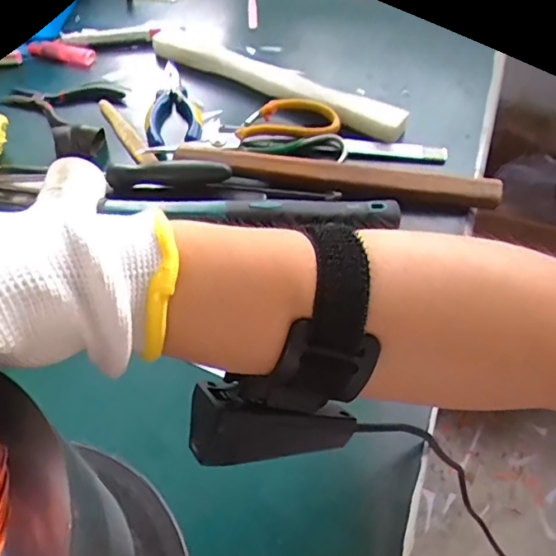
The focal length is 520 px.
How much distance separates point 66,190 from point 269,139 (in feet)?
0.649

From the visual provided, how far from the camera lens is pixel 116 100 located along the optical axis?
54.6 cm

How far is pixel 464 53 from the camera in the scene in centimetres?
50.7

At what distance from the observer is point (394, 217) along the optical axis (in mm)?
424

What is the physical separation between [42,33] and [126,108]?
192mm

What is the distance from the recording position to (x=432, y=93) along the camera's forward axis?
0.566m

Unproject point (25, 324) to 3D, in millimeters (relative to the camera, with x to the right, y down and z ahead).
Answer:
(-72, 13, 150)

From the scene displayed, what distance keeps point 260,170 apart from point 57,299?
33.2 cm

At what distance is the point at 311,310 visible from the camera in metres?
0.182

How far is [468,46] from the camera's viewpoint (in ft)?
1.619

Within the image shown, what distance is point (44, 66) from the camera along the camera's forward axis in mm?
597

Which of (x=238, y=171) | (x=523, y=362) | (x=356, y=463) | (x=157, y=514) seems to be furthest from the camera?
(x=238, y=171)

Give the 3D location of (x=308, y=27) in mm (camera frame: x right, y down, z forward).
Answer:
(42, -345, 723)

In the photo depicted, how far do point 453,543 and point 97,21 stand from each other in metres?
1.064

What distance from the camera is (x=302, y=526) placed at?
0.978ft

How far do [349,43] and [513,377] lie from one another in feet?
1.775

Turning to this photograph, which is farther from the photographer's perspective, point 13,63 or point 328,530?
point 13,63

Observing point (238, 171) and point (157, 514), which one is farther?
point (238, 171)

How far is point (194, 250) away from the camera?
0.169 metres

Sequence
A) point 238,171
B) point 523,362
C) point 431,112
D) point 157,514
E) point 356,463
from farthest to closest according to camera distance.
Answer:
point 431,112, point 238,171, point 356,463, point 157,514, point 523,362

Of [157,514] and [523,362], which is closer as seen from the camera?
[523,362]

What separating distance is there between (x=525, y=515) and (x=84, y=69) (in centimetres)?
109.5

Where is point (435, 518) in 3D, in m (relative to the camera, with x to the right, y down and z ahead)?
(0.307, 0.468, 1.019)
